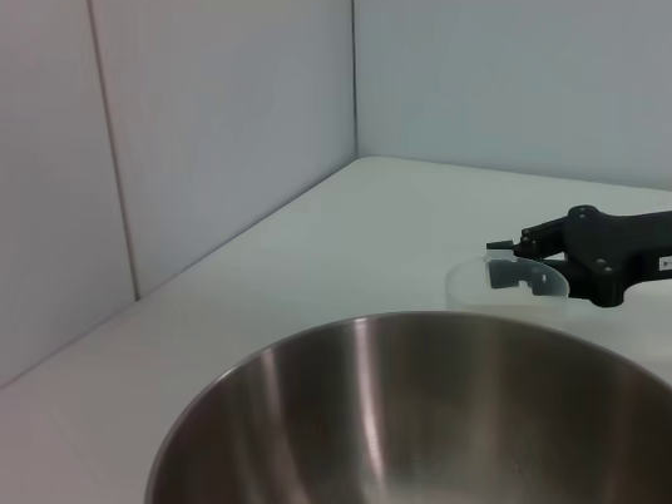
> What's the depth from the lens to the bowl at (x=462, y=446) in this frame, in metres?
0.392 m
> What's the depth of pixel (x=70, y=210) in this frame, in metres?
0.530 m
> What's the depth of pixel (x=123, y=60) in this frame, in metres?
0.546 m
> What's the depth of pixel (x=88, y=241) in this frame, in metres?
0.550 m
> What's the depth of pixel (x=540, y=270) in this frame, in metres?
0.481 m
